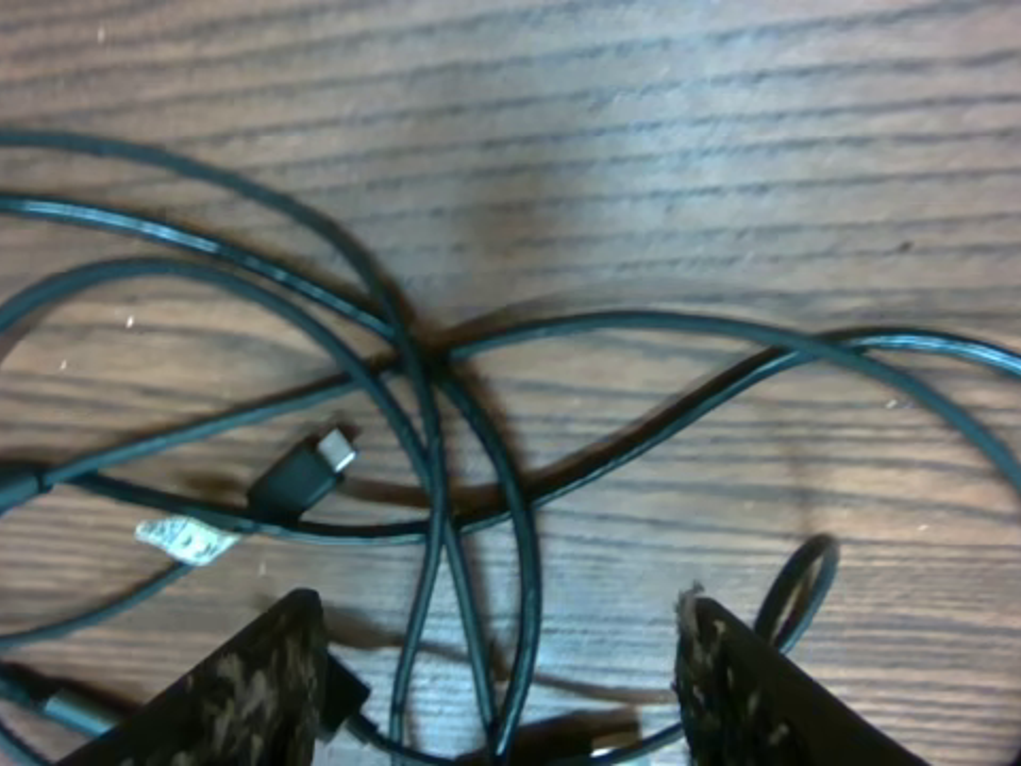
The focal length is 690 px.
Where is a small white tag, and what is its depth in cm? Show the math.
Location: (192, 541)
Endpoints: (140, 523), (220, 552)
Span in pixels = sqrt((220 - 140)^2 + (552 - 523)^2) = 85 px
Real span: about 2.1 cm
Distance = focal length * real span / span in pixels = 690 * 2.1 / 85 = 17.0 cm
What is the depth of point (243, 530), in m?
0.16
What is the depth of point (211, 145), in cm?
14.3
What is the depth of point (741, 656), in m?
0.07
